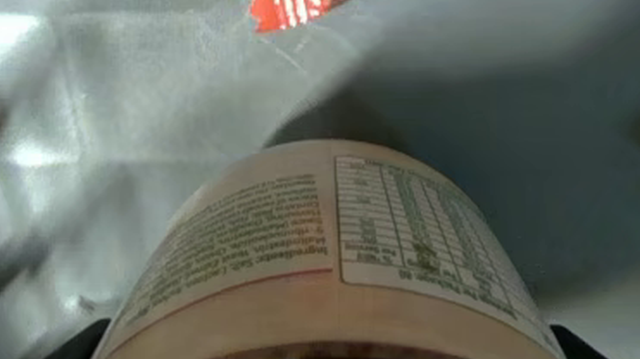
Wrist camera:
Find the real distance, not the image one, between the round cream-labelled jar at (340, 256) and the spot at pixel (288, 42).
5.6 cm.

Find the real distance, not the image one, between the spot at pixel (632, 28) and the spot at pixel (152, 130).
9.9 cm.

Checking: how far is the round cream-labelled jar at (340, 256) from my camera right now?
7.0 cm.

I want to know how far the spot at pixel (471, 292) is from the camera.
6.9 cm.

Looking at this photo, what's the depth of the spot at pixel (152, 130)?
12.3 cm.

Taking depth into account, what's the distance between the spot at pixel (30, 45) and the spot at pixel (471, 292)?
10.2 cm.

Need depth of the spot at pixel (288, 42) from the camera.
11.1 cm.

Less than 24 cm between the lens and the spot at pixel (632, 28)? True or false?
True.

